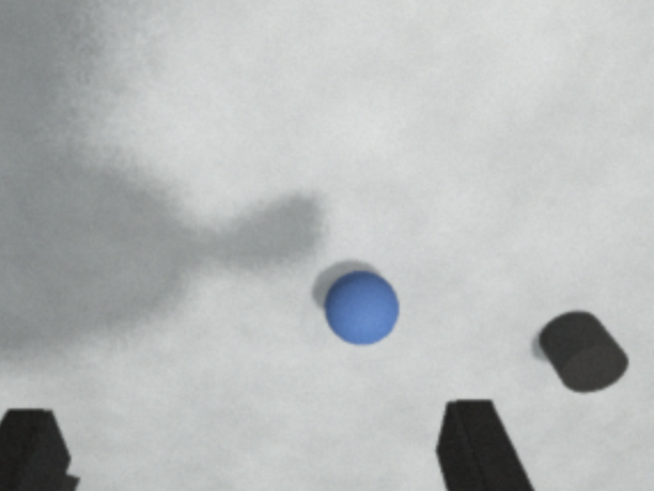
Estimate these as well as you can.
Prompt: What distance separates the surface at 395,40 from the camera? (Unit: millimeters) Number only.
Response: 237

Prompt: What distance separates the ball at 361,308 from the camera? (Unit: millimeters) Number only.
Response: 267

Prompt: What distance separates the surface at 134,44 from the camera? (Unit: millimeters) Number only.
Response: 227

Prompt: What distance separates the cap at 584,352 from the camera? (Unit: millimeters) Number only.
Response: 301

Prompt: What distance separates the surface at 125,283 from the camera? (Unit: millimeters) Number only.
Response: 290

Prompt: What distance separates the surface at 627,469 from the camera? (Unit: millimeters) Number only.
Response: 412

